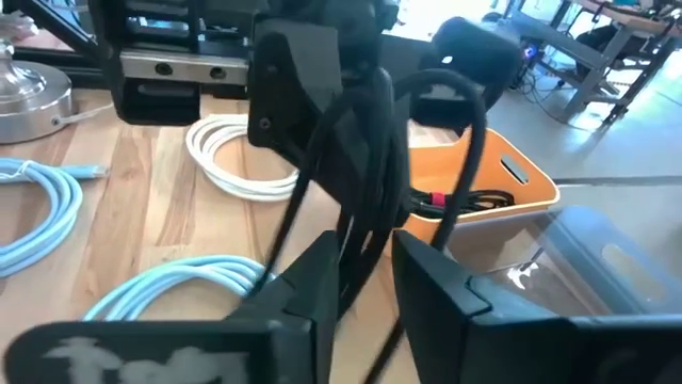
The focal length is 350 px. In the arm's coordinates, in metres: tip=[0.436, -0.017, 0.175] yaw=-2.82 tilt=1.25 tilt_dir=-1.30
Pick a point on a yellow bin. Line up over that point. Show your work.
Yellow bin: pixel (437, 161)
Going straight down, the gripper lands at: (371, 252)
Error right in the picture ≈ 0.141 m
Error up in the picture ≈ 0.302 m
Picture right, in the arm's axes = (cos(yaw), sin(yaw)) = (cos(-2.82), sin(-2.82)) = (-0.949, -0.316)
Picture up, in the arm's axes = (-sin(yaw), cos(yaw)) = (0.316, -0.949)
Move = error right * picture right + error up * picture up = 0.141 * (-0.949, -0.316) + 0.302 * (0.316, -0.949) = (-0.038, -0.331) m
Target = tip + move = (0.436, -0.017) + (-0.038, -0.331) = (0.398, -0.348) m
Distance to move = sqrt((-0.038)^2 + (-0.331)^2) = 0.333 m
Already lined up (within 0.02 m)? 0.333 >= 0.02, so no
